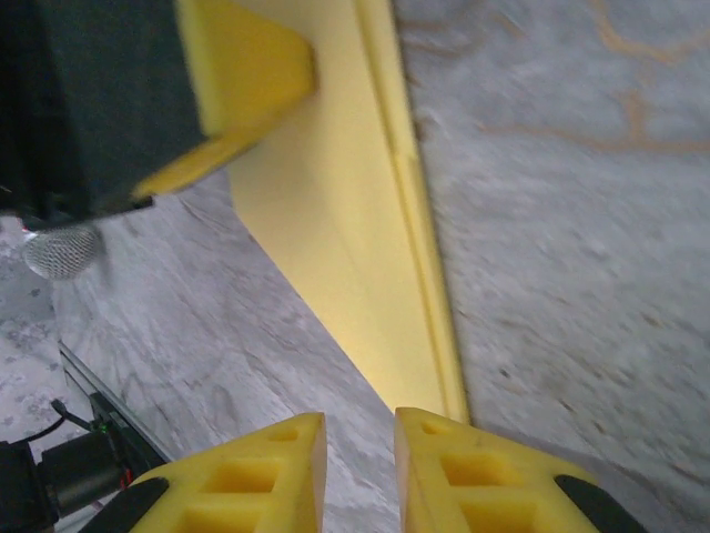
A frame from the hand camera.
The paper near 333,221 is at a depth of 13.5 cm.
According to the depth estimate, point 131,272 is 30.5 cm from the camera.
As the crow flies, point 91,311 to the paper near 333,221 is 39.2 cm.
